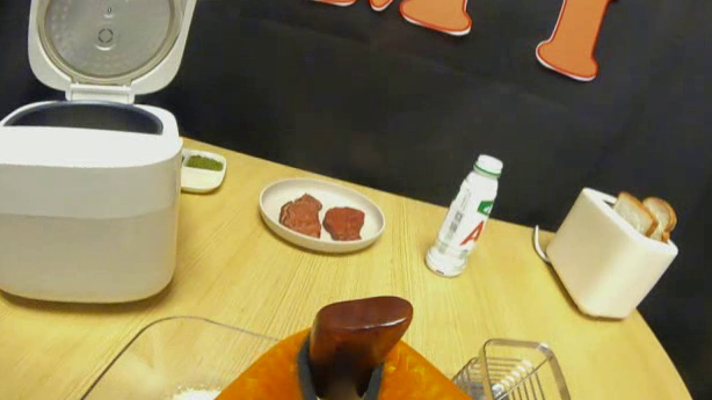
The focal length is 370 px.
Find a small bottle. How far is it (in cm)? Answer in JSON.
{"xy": [469, 212], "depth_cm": 45.6}
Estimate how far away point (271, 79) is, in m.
0.77
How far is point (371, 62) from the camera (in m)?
0.71
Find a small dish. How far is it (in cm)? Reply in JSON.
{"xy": [340, 197], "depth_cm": 65.3}
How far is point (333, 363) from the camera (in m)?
0.10
